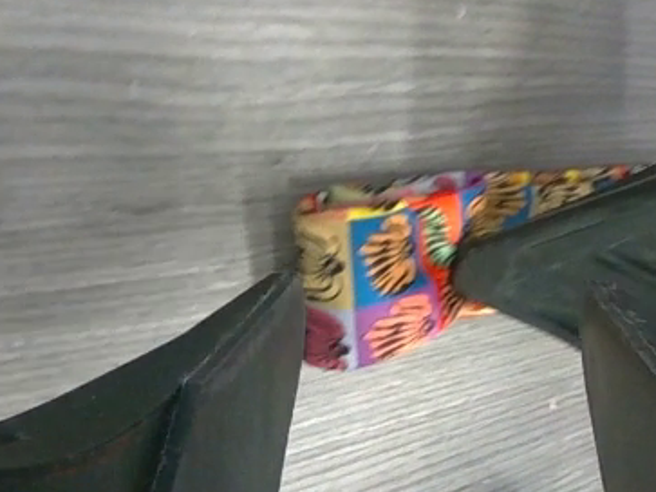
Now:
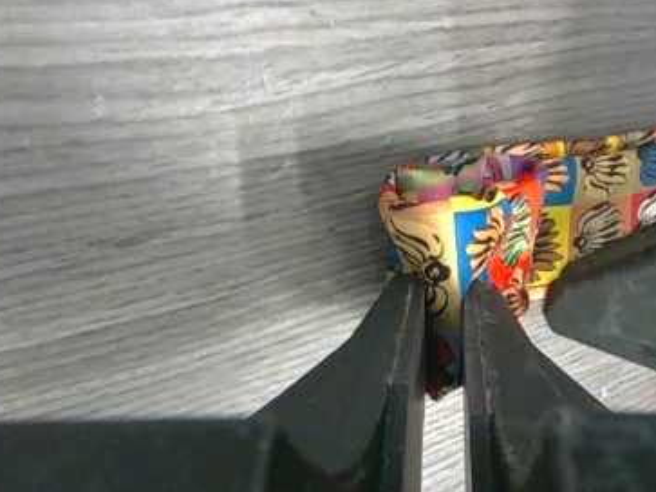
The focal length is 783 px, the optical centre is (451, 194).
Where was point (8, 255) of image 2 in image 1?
[43, 209]
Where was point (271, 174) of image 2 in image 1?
[272, 166]
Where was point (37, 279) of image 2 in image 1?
[65, 232]
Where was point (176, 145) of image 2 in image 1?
[193, 130]
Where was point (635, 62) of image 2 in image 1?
[597, 105]
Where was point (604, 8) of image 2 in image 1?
[572, 54]
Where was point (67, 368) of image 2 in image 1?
[81, 314]
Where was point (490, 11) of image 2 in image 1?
[472, 46]
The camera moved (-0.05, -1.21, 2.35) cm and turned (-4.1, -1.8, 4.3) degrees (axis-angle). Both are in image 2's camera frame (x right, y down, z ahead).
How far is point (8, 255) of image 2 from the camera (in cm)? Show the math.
In image 1: (43, 209)
Lens distortion: small
Without the rotation = (43, 209) rotated by (4.1, 1.8, -4.3) degrees = (74, 182)
Disparity in y = 182 − 255 = -73 px
Pixels from centre = 182 − 194 = -12 px
Depth = (focal length × move down − pixels from centre × move ahead) ÷ disparity = (783 × (-1.21) − (-12) × 2.35) ÷ (-73) = (-947.43 − (-28.2)) ÷ (-73) = -919.23 ÷ (-73) = 12.6 cm
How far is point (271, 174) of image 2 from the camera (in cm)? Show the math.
In image 1: (272, 166)
Lens distortion: small
Without the rotation = (272, 166) rotated by (4.1, 1.8, -4.3) degrees = (293, 123)
Disparity in y = 123 − 174 = -51 px
Pixels from centre = 123 − 194 = -71 px
Depth = (focal length × move down − pixels from centre × move ahead) ÷ disparity = (783 × (-1.21) − (-71) × 2.35) ÷ (-51) = (-947.43 − (-166.85)) ÷ (-51) = -780.58 ÷ (-51) = 15.3 cm
